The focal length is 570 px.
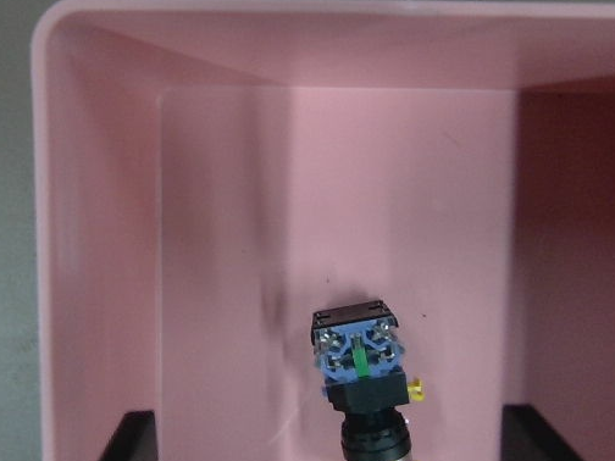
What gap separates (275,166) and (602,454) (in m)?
0.20

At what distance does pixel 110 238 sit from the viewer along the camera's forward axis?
19.3 centimetres

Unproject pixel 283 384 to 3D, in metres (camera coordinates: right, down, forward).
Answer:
(-0.011, 0.070, 0.257)

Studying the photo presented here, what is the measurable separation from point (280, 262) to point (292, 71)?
8.3 centimetres

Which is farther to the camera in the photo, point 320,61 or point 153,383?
point 153,383

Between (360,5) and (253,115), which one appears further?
(253,115)

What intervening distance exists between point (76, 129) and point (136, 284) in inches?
3.04

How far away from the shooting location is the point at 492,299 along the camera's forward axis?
255 millimetres

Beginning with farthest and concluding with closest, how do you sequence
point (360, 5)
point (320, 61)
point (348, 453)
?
point (348, 453)
point (320, 61)
point (360, 5)

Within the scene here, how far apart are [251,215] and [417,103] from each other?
8.6 cm

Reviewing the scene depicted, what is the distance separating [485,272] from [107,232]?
16.0 centimetres

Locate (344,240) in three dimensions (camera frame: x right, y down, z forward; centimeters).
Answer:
(1.6, 0.5, 25.1)

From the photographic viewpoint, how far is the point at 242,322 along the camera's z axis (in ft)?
0.83

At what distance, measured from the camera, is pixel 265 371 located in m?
0.26

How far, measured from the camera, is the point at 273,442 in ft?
0.85

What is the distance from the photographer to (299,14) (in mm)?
146

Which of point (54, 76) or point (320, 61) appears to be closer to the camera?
point (54, 76)

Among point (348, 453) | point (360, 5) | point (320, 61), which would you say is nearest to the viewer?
point (360, 5)

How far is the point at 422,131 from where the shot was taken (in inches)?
9.69

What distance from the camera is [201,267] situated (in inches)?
9.82

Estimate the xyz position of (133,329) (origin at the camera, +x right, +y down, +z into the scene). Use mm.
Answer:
(-69, 39, 222)

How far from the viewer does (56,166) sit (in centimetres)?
15.3

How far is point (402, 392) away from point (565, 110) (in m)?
0.14
